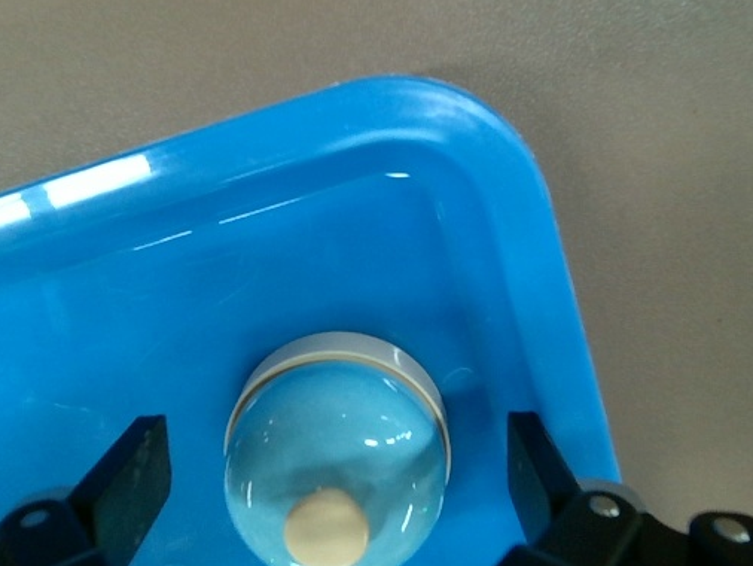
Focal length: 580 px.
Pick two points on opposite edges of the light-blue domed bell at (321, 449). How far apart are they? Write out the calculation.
True size ~ 6.0 cm
Edges: (223, 449), (451, 449)
Size in the image = 451 - 223 = 228 px
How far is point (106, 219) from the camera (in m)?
0.132
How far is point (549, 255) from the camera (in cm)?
13.0
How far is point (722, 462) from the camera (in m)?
0.171
